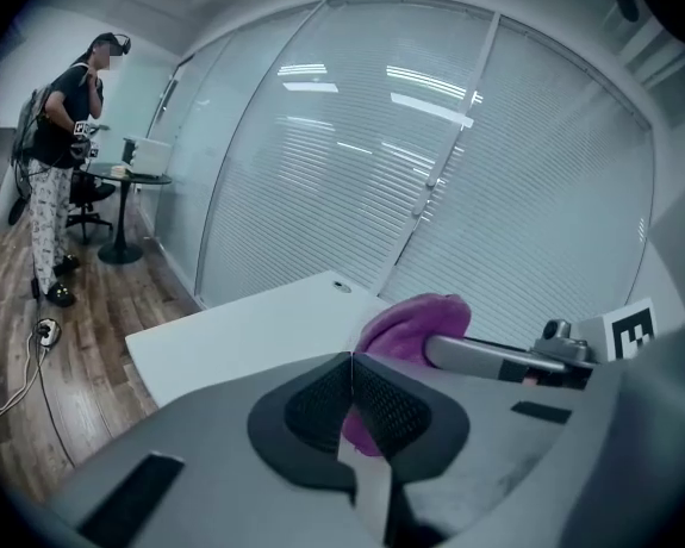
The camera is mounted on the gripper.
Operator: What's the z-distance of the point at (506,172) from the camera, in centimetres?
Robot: It's roughly 43 cm from the lens.
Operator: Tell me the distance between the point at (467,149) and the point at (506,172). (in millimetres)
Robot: Roughly 161 mm in a straight line.
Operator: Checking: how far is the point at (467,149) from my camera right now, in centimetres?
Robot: I'd say 46 cm.
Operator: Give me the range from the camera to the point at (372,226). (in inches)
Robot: Approximately 25 in.
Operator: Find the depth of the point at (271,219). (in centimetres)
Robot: The depth is 79 cm.
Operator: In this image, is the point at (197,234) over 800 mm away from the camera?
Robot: Yep.
